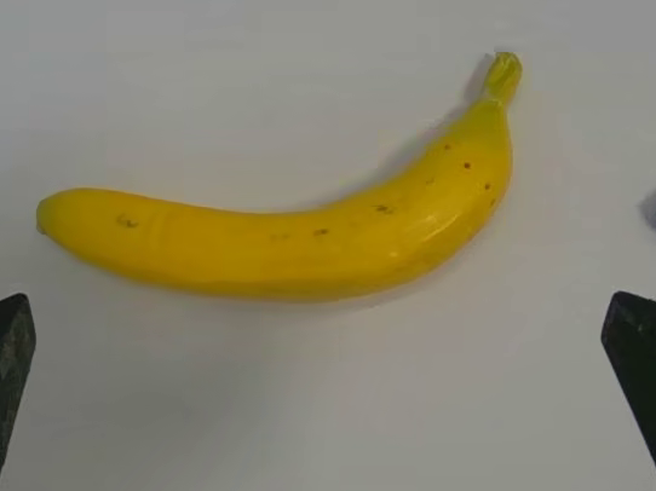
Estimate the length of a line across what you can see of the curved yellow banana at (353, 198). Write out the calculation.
True size: about 15.1 cm
Opposite edges: (119, 273), (510, 149)
Size in pixels = sqrt((510 - 119)^2 + (273 - 149)^2) = 410 px
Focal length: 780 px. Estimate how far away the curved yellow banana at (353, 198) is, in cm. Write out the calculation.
Depth = focal length * true size / size in pixels = 780 * 15.1 / 410 = 28.7 cm
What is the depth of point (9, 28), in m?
0.366
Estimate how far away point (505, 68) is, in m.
0.284
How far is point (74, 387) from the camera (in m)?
0.343
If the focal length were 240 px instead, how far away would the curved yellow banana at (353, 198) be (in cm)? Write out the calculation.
Depth = focal length * true size / size in pixels = 240 * 15.1 / 410 = 8.8 cm
